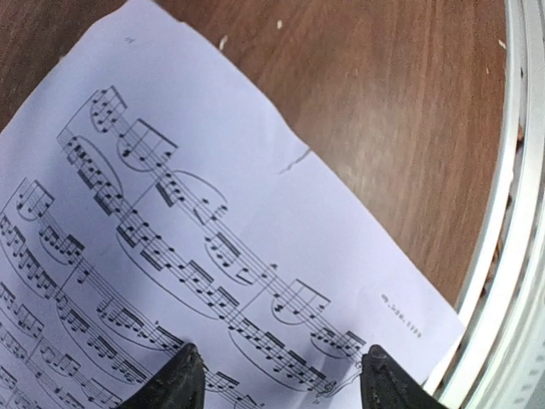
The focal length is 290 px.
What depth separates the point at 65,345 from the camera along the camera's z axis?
8.5 centimetres

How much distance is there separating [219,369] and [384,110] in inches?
4.61

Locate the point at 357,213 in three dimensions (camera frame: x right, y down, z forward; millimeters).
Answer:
(28, 0, 102)

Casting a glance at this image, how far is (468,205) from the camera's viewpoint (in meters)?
0.110

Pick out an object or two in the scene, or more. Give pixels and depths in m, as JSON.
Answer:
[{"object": "metal rail", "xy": [511, 213], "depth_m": 0.115}, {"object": "lilac sheet", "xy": [214, 169], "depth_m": 0.093}]

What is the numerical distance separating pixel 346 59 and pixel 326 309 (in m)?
0.096

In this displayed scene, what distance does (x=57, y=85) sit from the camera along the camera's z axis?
3.24 inches

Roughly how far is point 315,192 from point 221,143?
0.036 m

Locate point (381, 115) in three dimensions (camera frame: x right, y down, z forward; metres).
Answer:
(0.040, -0.038, 0.102)

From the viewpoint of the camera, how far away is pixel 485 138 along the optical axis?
111mm

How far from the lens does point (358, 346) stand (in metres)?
0.103

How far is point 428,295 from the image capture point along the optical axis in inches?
4.23

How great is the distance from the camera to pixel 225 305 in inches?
3.74

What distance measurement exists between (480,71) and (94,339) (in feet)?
0.702

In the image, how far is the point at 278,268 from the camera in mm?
97

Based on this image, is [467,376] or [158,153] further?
[467,376]

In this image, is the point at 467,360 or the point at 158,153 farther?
the point at 467,360
